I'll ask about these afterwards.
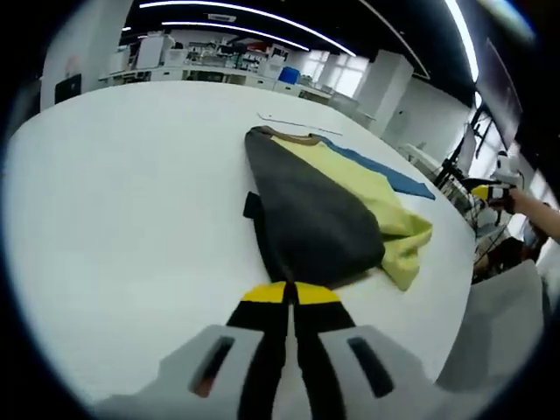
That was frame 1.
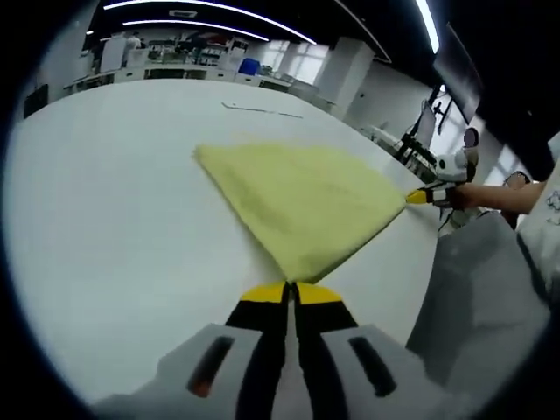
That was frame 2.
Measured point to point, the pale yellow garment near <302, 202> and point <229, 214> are 3.4 inches apart.
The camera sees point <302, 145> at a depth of 14.9 inches.
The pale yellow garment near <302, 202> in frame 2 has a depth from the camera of 8.4 inches.
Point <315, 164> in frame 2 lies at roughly 12.1 inches from the camera.
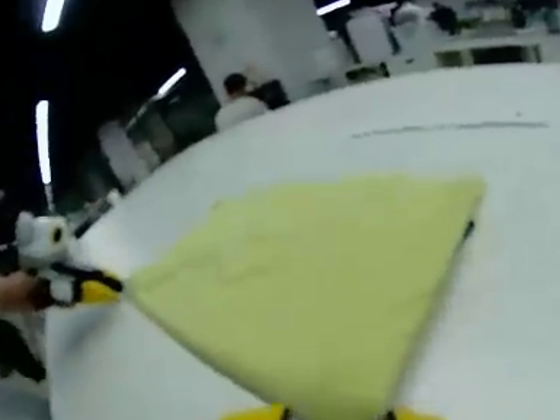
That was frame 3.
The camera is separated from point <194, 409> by 6.1 inches.
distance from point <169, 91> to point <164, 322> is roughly 227.1 inches
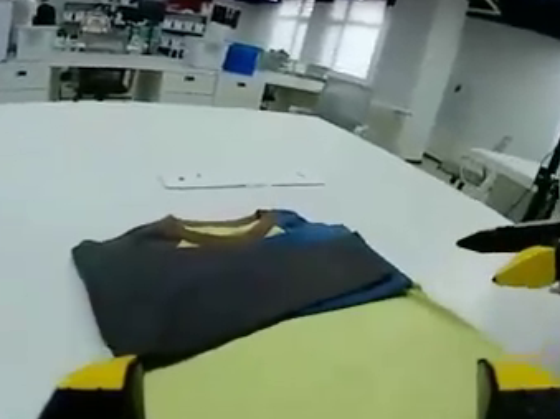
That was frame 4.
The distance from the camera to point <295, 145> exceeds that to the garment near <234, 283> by 21.0 inches.
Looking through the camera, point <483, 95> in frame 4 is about 169.9 inches away.
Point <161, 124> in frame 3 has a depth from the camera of 221.7 inches.
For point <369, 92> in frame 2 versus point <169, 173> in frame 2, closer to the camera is point <169, 173> in frame 2.
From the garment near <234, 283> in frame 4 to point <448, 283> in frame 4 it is 11.0 inches.
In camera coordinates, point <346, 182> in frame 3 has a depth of 12.7 inches.
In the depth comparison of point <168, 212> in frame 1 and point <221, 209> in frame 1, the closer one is point <168, 212> in frame 1.
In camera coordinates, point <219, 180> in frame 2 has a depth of 7.7 inches.
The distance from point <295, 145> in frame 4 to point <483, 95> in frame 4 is 188.9 inches.
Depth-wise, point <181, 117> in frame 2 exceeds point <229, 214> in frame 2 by 5.2 inches.
